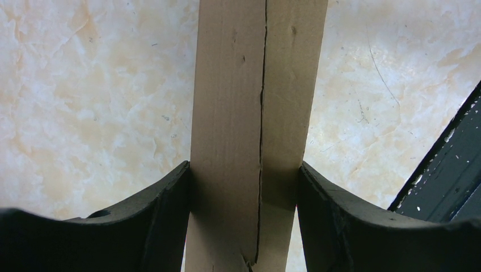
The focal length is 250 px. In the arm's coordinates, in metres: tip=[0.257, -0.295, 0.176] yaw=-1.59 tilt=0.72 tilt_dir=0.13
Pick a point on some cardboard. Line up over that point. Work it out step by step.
Cardboard: at (256, 75)
Where the gripper would land: (244, 167)
Offset right in the picture ≈ 0.009 m
Offset up in the picture ≈ 0.051 m
Picture right, in the arm's axes = (cos(yaw), sin(yaw)) = (cos(-1.59), sin(-1.59)) = (-0.019, -1.000)
Picture up, in the arm's axes = (-sin(yaw), cos(yaw)) = (1.000, -0.019)
Move = offset right × picture right + offset up × picture up = 0.009 × (-0.019, -1.000) + 0.051 × (1.000, -0.019) = (0.051, -0.010) m
New position = tip + move = (0.257, -0.295) + (0.051, -0.010) = (0.308, -0.305) m
Length of the move = √(0.051² + (-0.010)²) = 0.052 m
Lined up before moving (within 0.02 m)? 0.052 ≥ 0.02, so no
